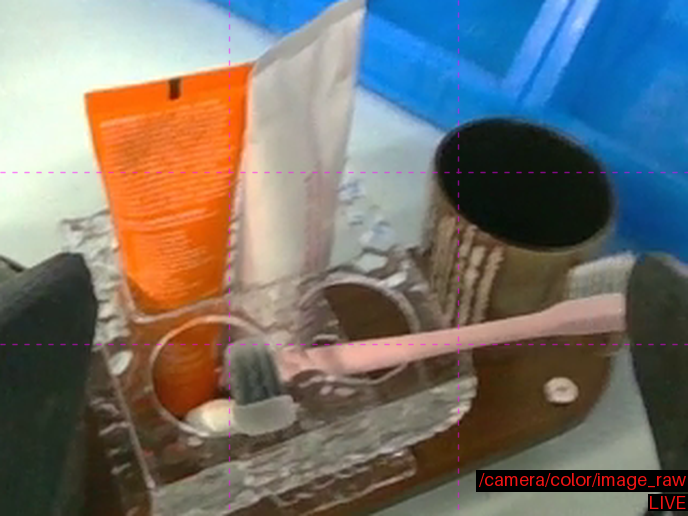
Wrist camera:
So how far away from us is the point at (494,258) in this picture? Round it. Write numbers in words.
thirty-one centimetres

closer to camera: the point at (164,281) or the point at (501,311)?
the point at (164,281)

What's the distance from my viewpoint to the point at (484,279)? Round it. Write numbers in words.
thirty-two centimetres

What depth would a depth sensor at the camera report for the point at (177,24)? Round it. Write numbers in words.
fifty-four centimetres

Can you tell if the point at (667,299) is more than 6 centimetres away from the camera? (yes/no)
yes

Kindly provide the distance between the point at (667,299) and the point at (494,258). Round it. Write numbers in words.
eighteen centimetres

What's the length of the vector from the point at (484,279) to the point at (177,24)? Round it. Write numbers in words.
thirty centimetres

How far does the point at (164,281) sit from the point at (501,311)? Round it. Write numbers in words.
twelve centimetres

